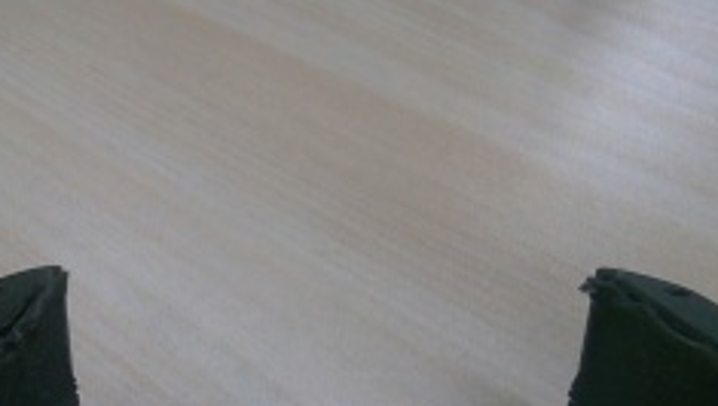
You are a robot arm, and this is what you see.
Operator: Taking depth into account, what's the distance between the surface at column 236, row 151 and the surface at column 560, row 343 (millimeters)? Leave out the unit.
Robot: 80
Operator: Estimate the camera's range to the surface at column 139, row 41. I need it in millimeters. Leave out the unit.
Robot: 178
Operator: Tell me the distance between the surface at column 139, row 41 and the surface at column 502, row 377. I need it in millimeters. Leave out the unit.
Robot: 127
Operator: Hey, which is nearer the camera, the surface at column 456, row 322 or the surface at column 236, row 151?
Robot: surface at column 456, row 322
